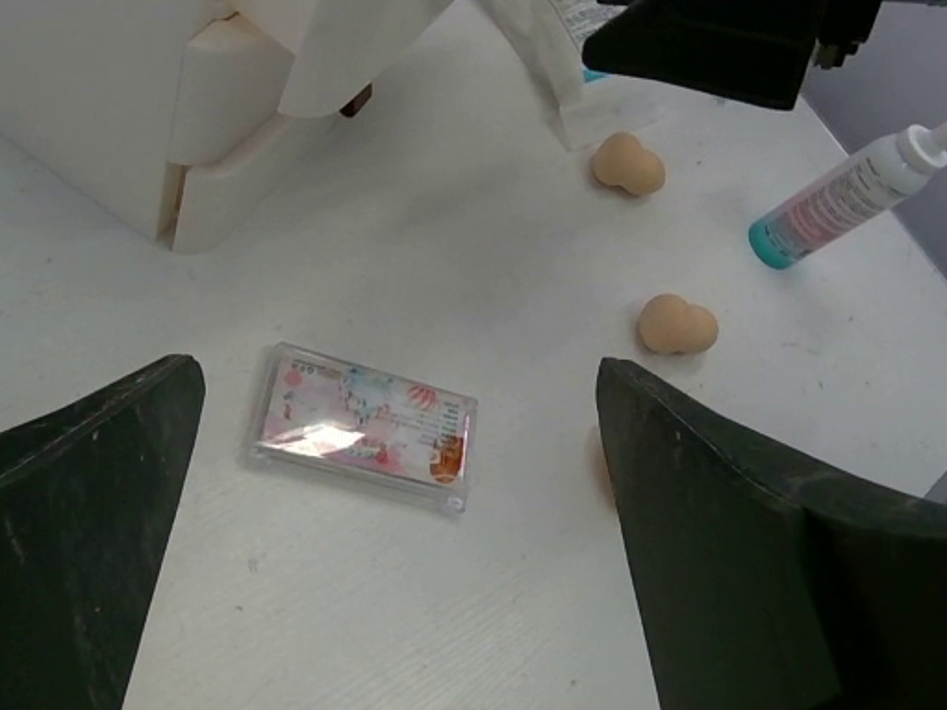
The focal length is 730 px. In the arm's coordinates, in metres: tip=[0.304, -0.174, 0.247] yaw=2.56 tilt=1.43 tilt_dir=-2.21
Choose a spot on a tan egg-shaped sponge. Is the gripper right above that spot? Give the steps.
Tan egg-shaped sponge: at (623, 164)
Where the gripper would land: (222, 564)
Error right in the image ≈ 0.236 m
Error up in the image ≈ 0.281 m
Image right, in the arm's axes = (cos(yaw), sin(yaw)) = (cos(2.56), sin(2.56)) = (-0.836, 0.549)
Image up, in the arm's axes = (-sin(yaw), cos(yaw)) = (-0.549, -0.836)
Move = error right · image right + error up · image up = 0.236 · (-0.836, 0.549) + 0.281 · (-0.549, -0.836) = (-0.352, -0.105) m
New position = tip + move = (0.304, -0.174) + (-0.352, -0.105) = (-0.048, -0.279) m
Length of the move = √((-0.352)² + (-0.105)²) = 0.367 m
Lined up (within 0.02 m)? 0.367 ≥ 0.02, so no
